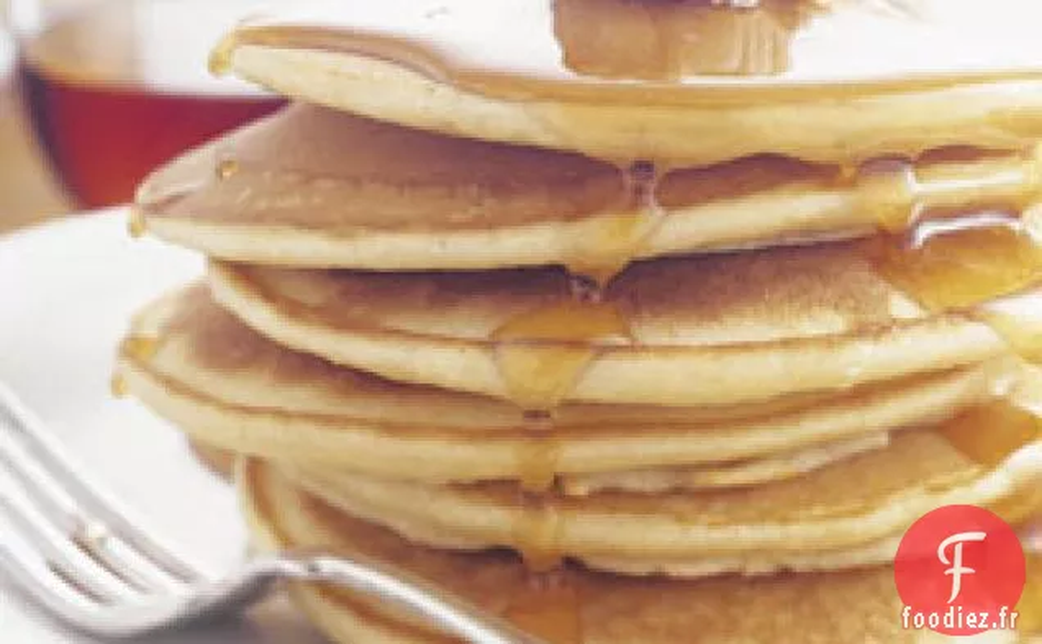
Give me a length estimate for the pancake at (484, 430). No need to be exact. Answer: 11 centimeters
